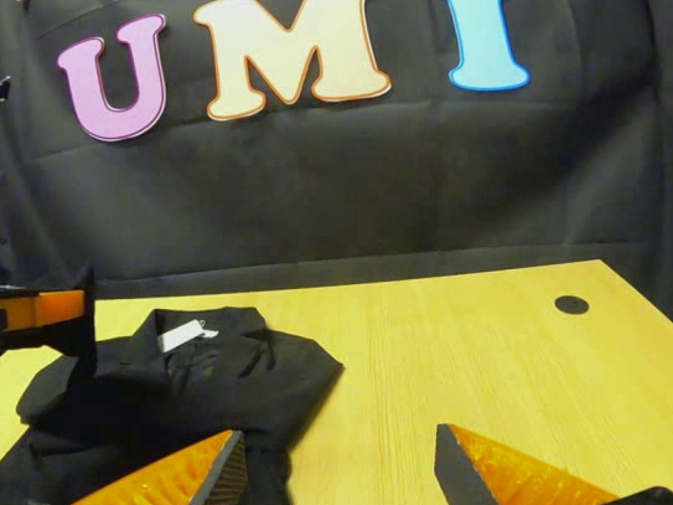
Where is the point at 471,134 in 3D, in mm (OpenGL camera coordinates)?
(265, 269, -749)

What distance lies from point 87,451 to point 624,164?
110.9cm

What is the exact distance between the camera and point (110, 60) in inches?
27.90

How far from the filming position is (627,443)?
264mm

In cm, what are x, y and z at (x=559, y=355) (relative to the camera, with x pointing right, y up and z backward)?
(26.2, -12.8, -41.1)

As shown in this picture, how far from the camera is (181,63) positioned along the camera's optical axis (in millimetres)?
718

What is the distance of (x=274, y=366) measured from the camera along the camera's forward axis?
1.509 ft

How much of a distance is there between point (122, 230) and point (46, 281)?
0.993 feet

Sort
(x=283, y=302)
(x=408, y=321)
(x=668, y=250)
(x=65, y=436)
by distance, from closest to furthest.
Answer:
(x=65, y=436), (x=408, y=321), (x=283, y=302), (x=668, y=250)

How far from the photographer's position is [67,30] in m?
0.660

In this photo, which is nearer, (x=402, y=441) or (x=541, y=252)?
(x=402, y=441)

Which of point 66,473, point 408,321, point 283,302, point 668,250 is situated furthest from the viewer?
point 668,250

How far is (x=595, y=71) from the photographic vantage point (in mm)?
670

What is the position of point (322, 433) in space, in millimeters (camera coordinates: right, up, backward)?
(-12, -190, -347)

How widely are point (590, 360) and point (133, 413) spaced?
52.7cm

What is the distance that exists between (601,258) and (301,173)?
72.2 cm

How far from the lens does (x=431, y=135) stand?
0.755 m

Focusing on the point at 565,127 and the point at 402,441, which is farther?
the point at 565,127

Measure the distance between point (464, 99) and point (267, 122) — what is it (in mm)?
385

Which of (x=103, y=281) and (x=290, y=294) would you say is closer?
(x=290, y=294)

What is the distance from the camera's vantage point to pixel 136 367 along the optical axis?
0.492 m

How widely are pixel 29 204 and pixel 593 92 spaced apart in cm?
134.8

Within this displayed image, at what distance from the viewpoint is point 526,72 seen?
0.689m
